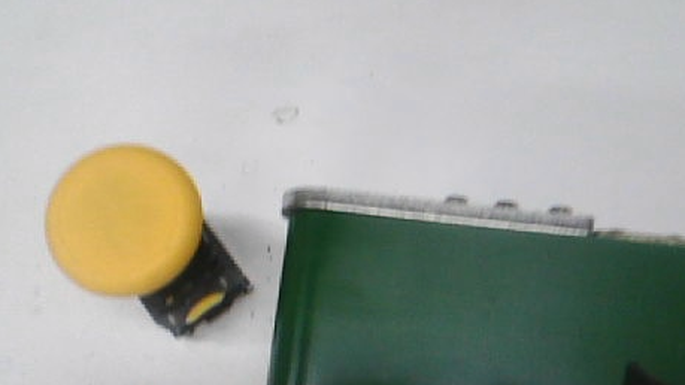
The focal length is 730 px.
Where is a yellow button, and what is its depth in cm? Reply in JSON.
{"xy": [126, 212], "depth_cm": 18.3}
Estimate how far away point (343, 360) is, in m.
0.183
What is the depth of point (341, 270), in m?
0.187
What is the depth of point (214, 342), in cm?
25.2
